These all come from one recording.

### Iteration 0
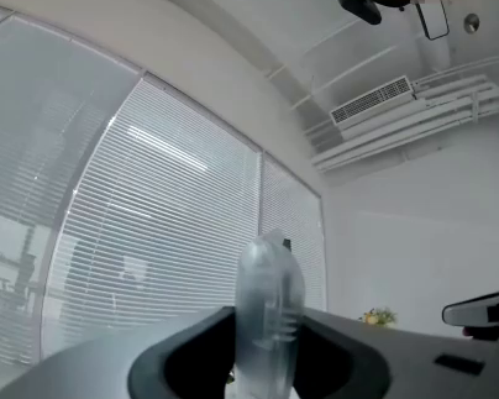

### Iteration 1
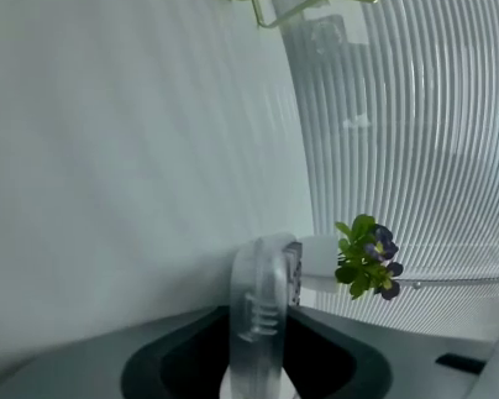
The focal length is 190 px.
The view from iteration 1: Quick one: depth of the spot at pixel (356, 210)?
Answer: The distance from the camera to the spot at pixel (356, 210) is 48.3 cm.
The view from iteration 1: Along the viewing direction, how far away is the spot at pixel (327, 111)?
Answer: The spot at pixel (327, 111) appears at a camera distance of 38.9 cm.
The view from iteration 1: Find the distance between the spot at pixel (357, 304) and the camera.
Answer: The distance between the lens and the spot at pixel (357, 304) is 68.9 cm.
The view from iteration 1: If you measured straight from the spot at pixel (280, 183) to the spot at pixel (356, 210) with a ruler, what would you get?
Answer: Between the spot at pixel (280, 183) and the spot at pixel (356, 210), the distance is 35.4 cm.
